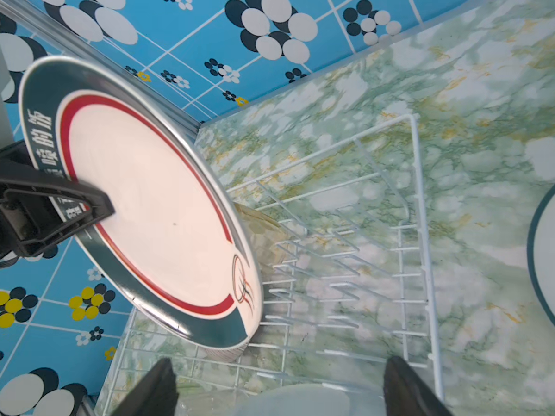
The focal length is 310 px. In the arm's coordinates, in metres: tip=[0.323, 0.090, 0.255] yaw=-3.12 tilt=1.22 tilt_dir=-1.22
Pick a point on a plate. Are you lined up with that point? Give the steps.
Plate: at (171, 247)
Where the gripper would land if it went straight down: (478, 409)
Gap right in the picture ≈ -0.105 m
Gap up in the picture ≈ 0.081 m
Picture right, in the arm's axes = (cos(yaw), sin(yaw)) = (cos(-3.12), sin(-3.12)) = (-1.000, -0.022)
Picture up, in the arm's axes = (-sin(yaw), cos(yaw)) = (0.022, -1.000)
Move = gap right · picture right + gap up · picture up = -0.105 · (-1.000, -0.022) + 0.081 · (0.022, -1.000) = (0.107, -0.079) m
Target = tip + move = (0.323, 0.090) + (0.107, -0.079) = (0.430, 0.011) m
Distance to move = √(0.107² + (-0.079)²) = 0.133 m
Lined up (within 0.02 m)? 0.133 ≥ 0.02, so no
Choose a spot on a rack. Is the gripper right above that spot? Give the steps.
Rack: at (347, 286)
Where the gripper would land if it went straight down: (478, 409)
Gap right in the picture ≈ -0.098 m
Gap up in the picture ≈ 0.120 m
Picture right, in the arm's axes = (cos(yaw), sin(yaw)) = (cos(-3.12), sin(-3.12)) = (-1.000, -0.022)
Picture up, in the arm's axes = (-sin(yaw), cos(yaw)) = (0.022, -1.000)
Move = gap right · picture right + gap up · picture up = -0.098 · (-1.000, -0.022) + 0.120 · (0.022, -1.000) = (0.101, -0.118) m
Target = tip + move = (0.323, 0.090) + (0.101, -0.118) = (0.424, -0.028) m
Distance to move = √(0.101² + (-0.118)²) = 0.155 m
Lined up (within 0.02 m)? 0.155 ≥ 0.02, so no
